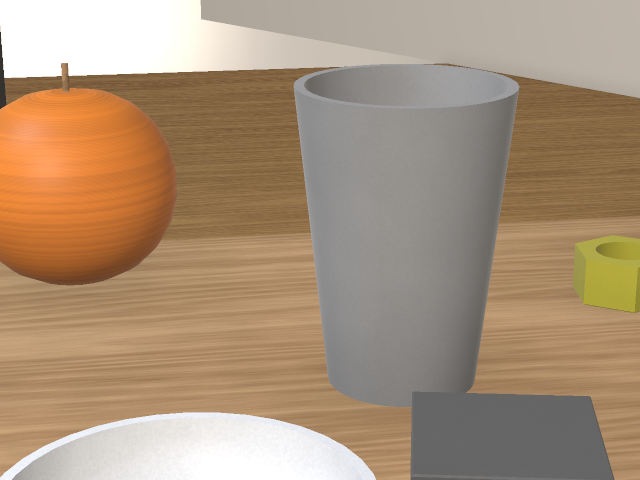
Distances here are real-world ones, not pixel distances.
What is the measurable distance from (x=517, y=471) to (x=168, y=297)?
0.24 m

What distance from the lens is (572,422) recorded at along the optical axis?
0.958 ft

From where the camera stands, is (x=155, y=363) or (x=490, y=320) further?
(x=490, y=320)

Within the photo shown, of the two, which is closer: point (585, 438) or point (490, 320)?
point (585, 438)

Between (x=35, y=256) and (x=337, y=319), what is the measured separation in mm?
130

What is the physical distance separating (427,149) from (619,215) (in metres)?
2.66

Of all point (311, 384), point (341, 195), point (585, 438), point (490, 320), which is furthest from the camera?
point (490, 320)

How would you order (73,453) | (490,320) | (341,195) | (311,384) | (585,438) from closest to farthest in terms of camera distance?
(585,438) < (73,453) < (341,195) < (311,384) < (490,320)

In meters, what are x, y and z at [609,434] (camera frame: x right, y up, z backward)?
(0.082, -0.055, -0.377)

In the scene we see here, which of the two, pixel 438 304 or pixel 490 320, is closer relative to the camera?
pixel 438 304

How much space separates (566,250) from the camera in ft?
1.75

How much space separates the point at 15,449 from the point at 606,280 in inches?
8.46

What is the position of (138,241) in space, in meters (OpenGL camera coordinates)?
(-0.065, -0.001, -0.477)

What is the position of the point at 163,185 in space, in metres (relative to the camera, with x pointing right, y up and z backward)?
(-0.057, 0.020, -0.481)

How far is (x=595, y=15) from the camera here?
13.744 ft

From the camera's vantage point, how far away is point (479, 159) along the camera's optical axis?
37.0 centimetres

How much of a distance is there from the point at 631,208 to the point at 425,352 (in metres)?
2.70

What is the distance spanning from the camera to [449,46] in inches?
184.08

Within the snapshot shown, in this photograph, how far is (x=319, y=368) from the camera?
1.386 ft

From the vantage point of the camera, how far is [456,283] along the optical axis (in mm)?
383

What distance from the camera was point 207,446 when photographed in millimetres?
334

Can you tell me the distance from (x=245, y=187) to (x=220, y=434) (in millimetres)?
2852

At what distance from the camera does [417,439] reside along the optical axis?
28.4cm
